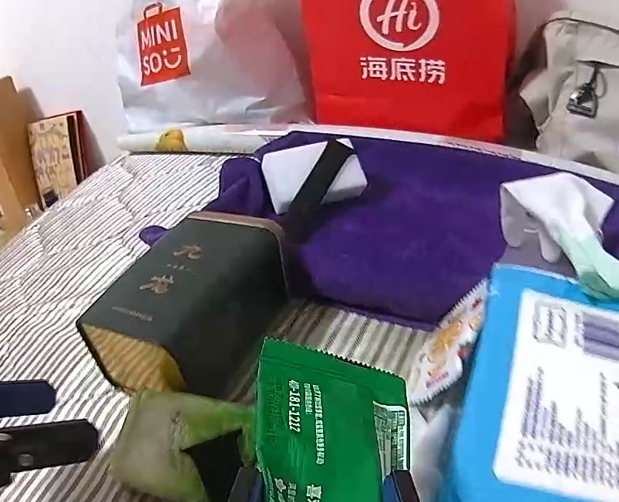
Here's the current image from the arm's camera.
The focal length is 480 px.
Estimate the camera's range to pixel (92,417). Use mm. I'd say 266 millimetres.
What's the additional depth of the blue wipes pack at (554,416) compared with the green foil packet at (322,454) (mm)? That's about 55 millimetres.
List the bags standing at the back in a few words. White Miniso bag, red bag, beige fabric bag
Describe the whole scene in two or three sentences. Assorted items are spread over a striped, quilted surface, including a dark tin-like box with Chinese characters, a purple cloth, a green packet and a blue package. Behind them stand a white Miniso bag, a red shopping bag and a beige fabric bag. The tips of a gripper reach in along the bottom, by the green packet.
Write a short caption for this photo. A gripper reaches toward a green packet among household items on a striped, quilted surface.
